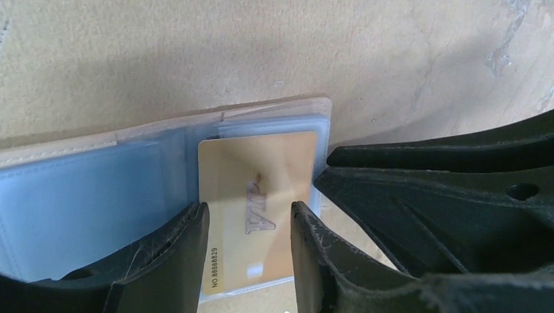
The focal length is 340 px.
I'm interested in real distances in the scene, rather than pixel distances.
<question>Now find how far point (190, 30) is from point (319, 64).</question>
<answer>0.063 m.</answer>
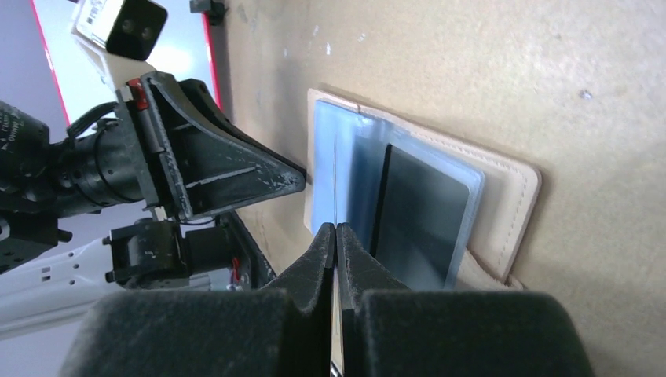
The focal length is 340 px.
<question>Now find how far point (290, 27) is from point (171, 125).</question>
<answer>0.113 m.</answer>
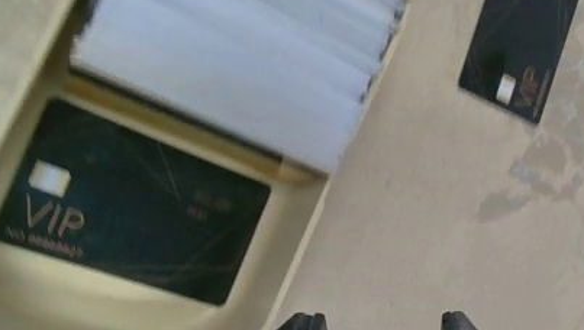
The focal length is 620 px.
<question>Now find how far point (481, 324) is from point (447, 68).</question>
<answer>0.130 m.</answer>
